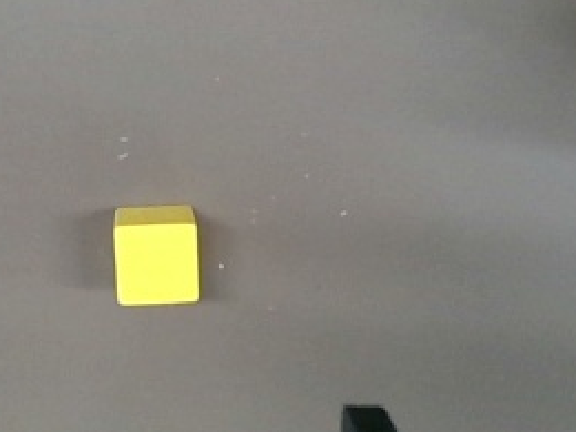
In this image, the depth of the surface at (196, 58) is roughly 54.3 cm.
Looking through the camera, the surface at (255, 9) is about 54.1 cm away.
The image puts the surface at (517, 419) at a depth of 63.1 cm.
